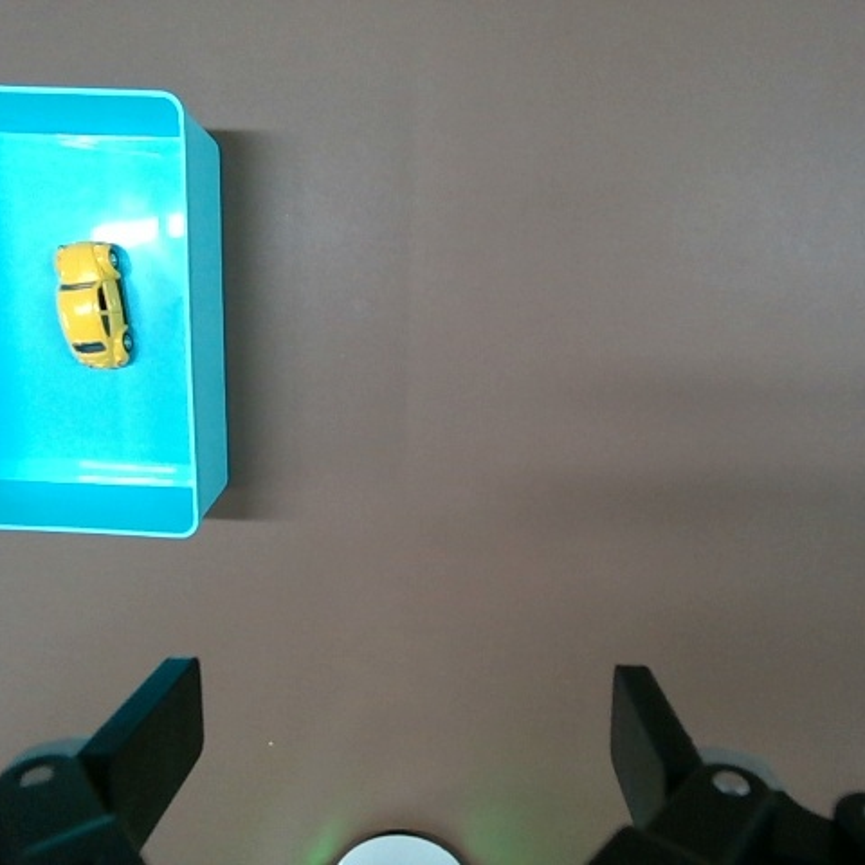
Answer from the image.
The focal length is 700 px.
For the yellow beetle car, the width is 5 centimeters.
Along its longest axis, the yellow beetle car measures 10 centimeters.
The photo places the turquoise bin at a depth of 56 centimeters.
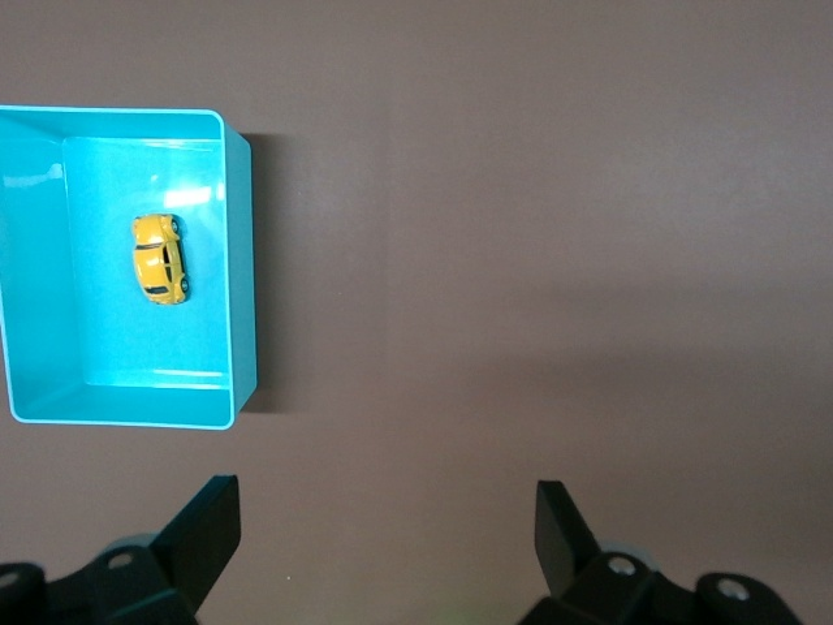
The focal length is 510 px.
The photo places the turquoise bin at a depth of 57 centimeters.
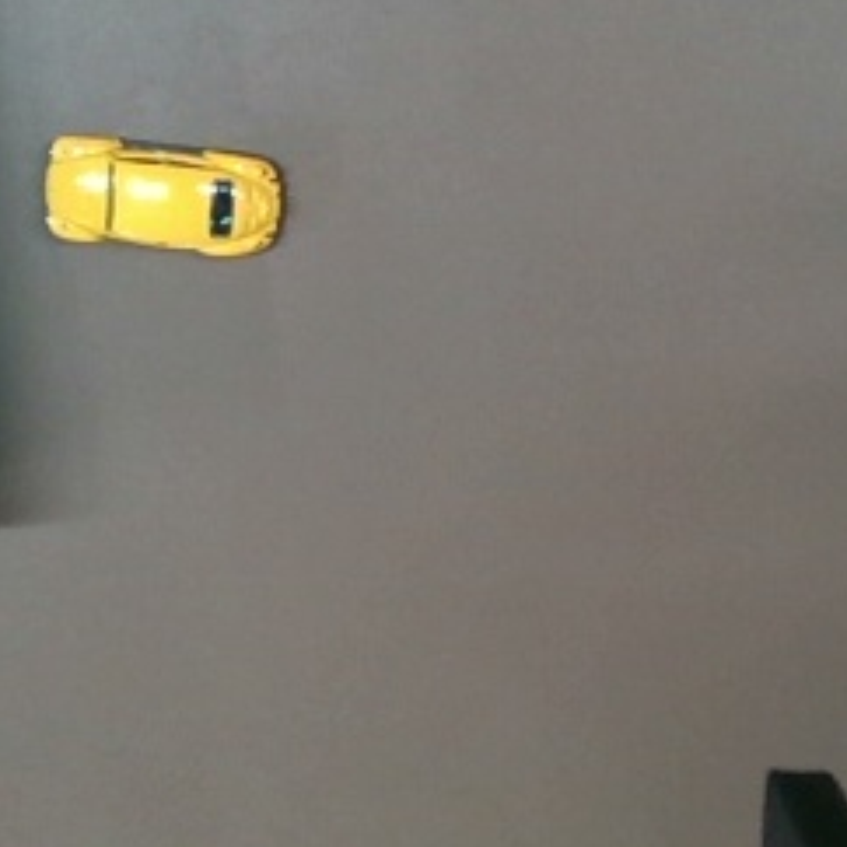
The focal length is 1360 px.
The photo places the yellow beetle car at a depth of 60 centimeters.
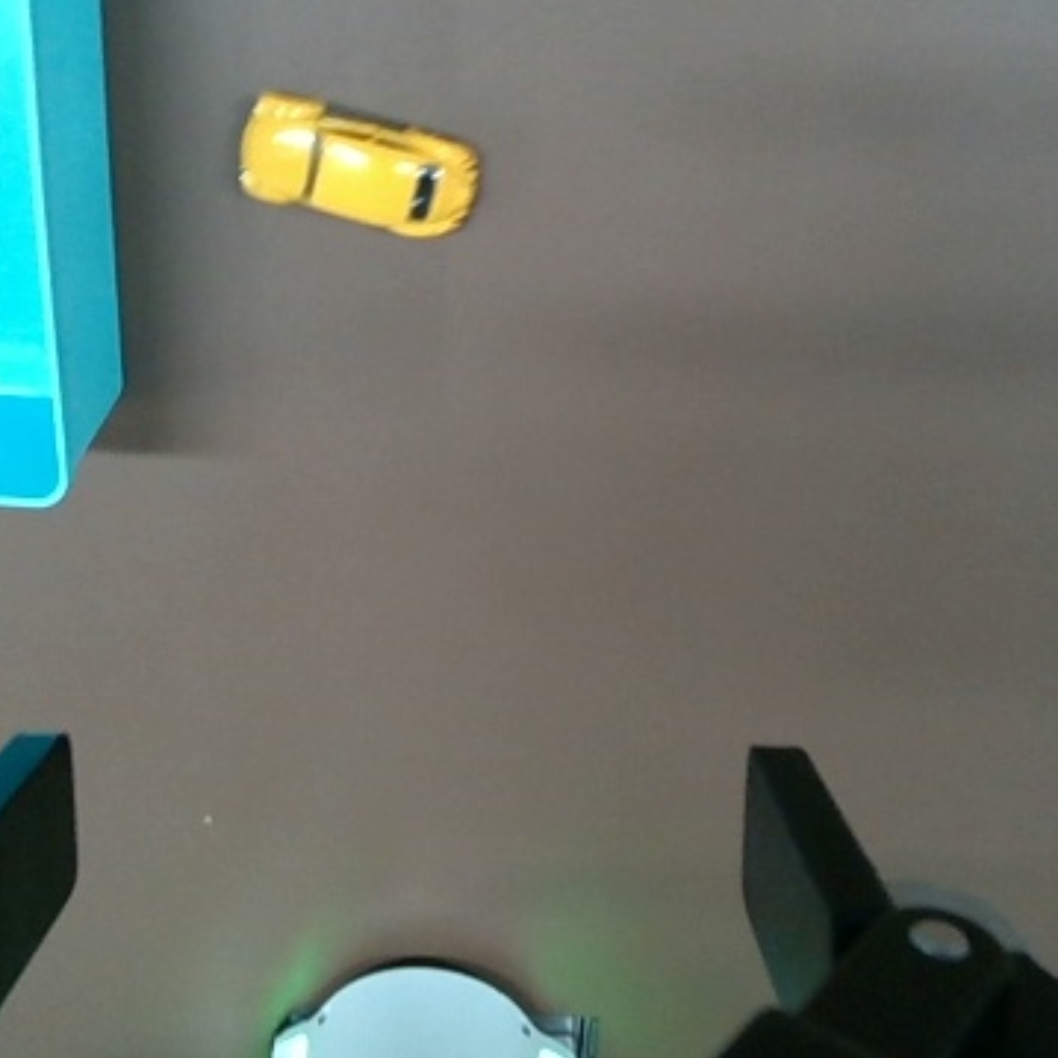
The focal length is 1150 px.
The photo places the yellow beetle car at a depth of 50 centimeters.
